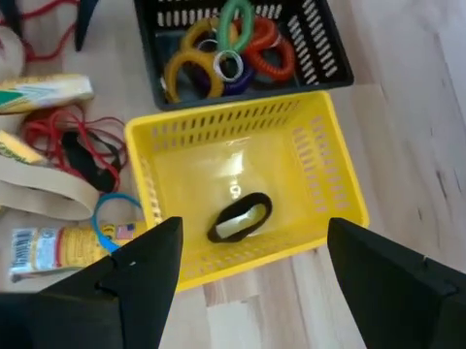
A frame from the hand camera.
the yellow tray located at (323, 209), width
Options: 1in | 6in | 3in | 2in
6in
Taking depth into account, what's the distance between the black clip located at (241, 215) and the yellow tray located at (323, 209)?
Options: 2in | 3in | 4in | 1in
3in
